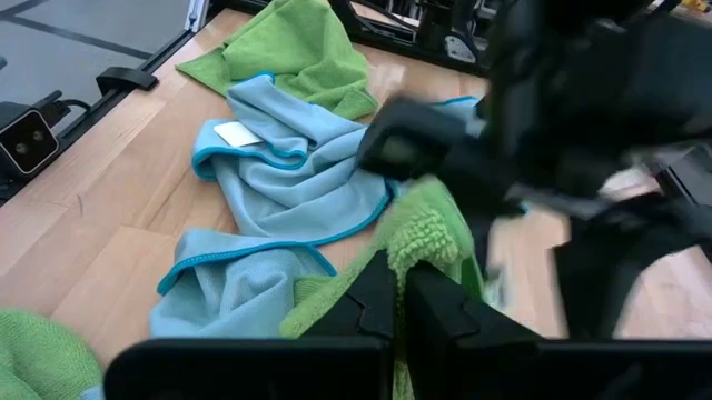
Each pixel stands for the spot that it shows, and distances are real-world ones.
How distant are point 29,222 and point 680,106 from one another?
1.352 feet

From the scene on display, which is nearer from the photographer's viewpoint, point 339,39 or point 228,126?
point 228,126

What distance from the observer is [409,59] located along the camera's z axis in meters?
0.620

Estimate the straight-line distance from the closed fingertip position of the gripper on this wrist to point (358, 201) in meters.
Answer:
0.252

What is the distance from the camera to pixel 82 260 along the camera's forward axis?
27.5cm

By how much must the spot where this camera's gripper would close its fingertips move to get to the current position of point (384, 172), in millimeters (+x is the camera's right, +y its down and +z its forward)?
(3, -33, 70)

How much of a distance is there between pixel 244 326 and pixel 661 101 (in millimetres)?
222

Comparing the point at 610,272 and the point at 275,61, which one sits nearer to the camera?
the point at 610,272

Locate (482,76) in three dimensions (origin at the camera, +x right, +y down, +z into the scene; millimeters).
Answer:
(219, -222, 630)

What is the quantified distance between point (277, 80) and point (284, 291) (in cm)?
32.7

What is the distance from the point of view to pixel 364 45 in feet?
2.038

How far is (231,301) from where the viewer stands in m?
0.222

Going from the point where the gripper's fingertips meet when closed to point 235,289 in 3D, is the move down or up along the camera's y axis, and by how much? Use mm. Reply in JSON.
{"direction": "down", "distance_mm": 36}

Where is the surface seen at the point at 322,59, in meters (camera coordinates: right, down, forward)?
(-0.047, -0.188, 0.473)

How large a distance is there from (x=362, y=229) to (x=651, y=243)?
0.226m

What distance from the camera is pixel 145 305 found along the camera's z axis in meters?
0.262

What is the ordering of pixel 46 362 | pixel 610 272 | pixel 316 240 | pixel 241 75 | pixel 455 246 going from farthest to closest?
pixel 241 75 → pixel 316 240 → pixel 46 362 → pixel 610 272 → pixel 455 246

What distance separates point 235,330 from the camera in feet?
0.687

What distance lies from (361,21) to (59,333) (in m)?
0.572

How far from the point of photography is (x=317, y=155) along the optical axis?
0.361m

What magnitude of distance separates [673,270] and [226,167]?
502mm

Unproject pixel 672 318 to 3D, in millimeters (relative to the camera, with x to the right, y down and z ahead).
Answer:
(316, 116, 358)

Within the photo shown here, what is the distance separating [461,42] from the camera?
0.621 meters

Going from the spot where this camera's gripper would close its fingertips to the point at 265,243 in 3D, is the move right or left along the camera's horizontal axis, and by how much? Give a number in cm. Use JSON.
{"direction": "left", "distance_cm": 7.8}

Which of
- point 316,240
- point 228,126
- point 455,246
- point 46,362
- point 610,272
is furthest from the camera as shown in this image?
point 228,126

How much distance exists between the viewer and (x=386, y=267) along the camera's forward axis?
0.296ft
